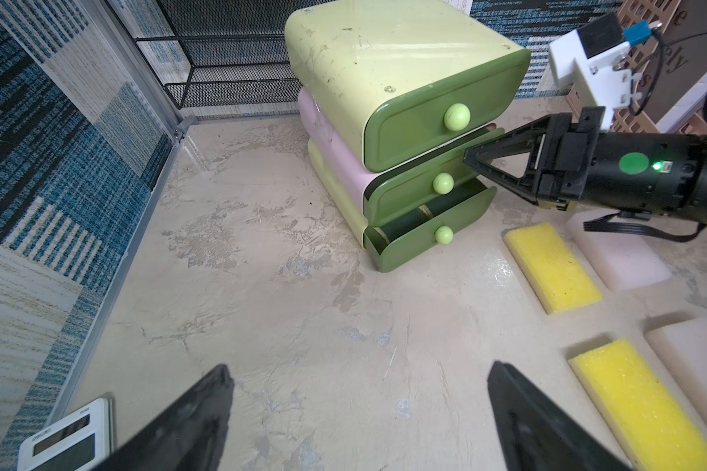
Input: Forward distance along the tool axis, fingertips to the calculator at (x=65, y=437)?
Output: about 88 mm
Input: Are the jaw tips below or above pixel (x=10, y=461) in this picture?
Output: above
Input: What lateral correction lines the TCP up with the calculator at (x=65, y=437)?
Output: 308 mm to the left
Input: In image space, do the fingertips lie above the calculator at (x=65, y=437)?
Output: yes
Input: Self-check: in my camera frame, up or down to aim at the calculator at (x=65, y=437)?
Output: down
